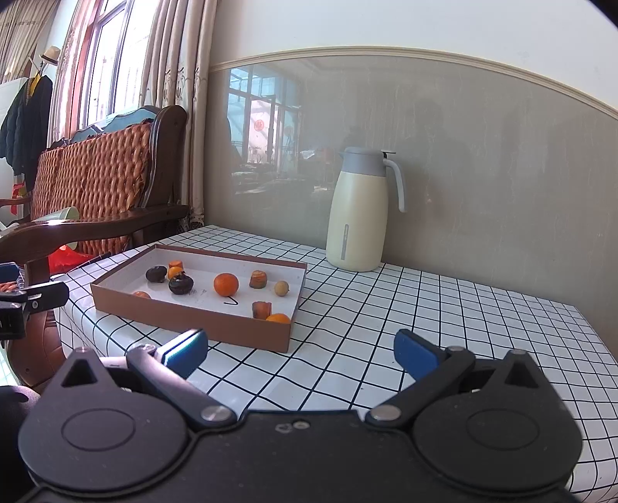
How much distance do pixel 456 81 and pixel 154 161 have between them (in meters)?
0.881

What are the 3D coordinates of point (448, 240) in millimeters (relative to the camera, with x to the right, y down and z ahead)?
(365, -57, 655)

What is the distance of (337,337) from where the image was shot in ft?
1.332

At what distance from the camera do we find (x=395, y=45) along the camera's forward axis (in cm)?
56.7

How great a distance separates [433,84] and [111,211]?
1049mm

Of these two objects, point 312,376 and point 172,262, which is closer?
point 312,376

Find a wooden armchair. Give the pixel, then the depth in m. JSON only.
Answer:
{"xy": [96, 193], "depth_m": 0.881}

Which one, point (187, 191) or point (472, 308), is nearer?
point (472, 308)

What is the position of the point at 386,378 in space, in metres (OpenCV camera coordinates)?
(0.103, 0.141, 0.324)

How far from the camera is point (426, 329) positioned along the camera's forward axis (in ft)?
1.412

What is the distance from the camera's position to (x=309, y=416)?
0.056m

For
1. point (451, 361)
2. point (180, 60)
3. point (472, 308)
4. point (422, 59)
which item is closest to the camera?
point (451, 361)

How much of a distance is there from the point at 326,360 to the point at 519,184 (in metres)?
0.615

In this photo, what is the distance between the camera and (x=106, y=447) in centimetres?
3.7

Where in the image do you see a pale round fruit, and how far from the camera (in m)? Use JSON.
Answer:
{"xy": [281, 288], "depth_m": 0.496}

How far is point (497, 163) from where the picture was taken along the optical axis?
547 millimetres

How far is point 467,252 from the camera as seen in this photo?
25.22 inches

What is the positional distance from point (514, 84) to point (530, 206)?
0.314 metres

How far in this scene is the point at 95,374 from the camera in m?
0.060

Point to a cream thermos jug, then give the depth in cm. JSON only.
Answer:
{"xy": [359, 209], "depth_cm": 59.5}
